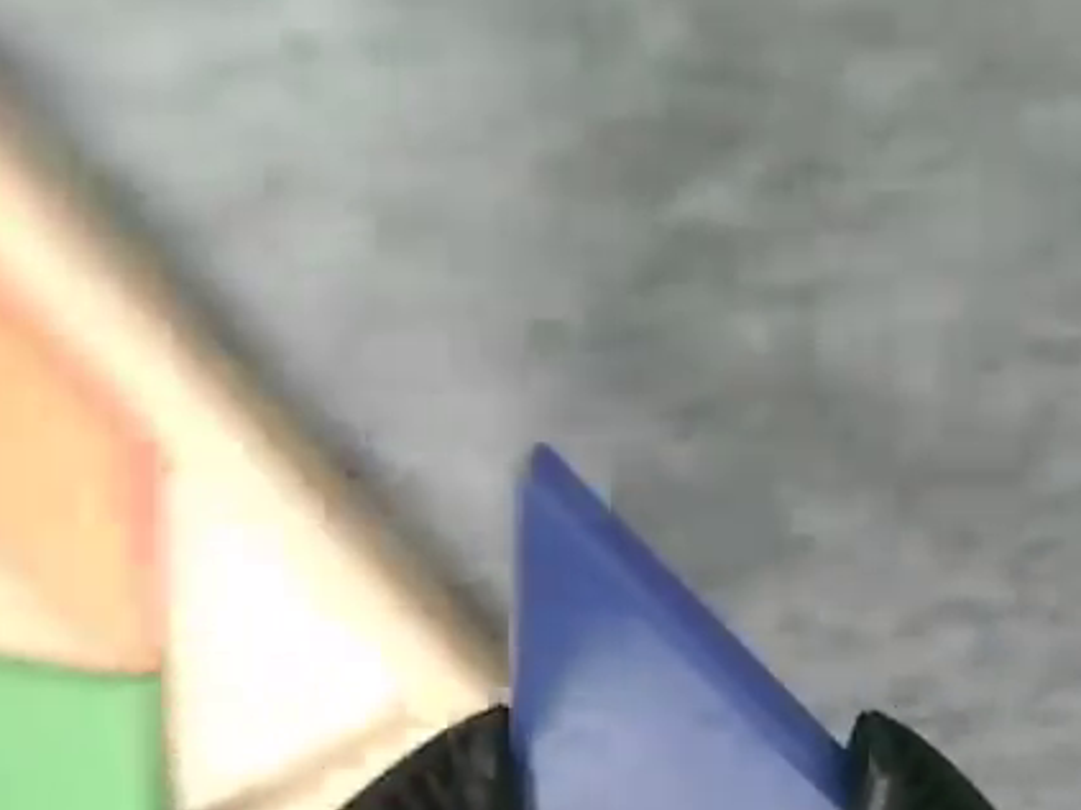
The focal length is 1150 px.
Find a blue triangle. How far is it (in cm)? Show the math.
Pixel: (629, 719)
Endpoints: (511, 717), (815, 720)
Apparent size = √((815 − 511)² + (720 − 717)²) = 304 px
Actual size ≈ 3.1 cm
Distance = focal length × actual size ÷ apparent size = 1150 × 3.1 ÷ 304 = 11.7 cm
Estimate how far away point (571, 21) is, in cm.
11.5
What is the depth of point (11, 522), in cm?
13.3
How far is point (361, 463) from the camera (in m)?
0.14
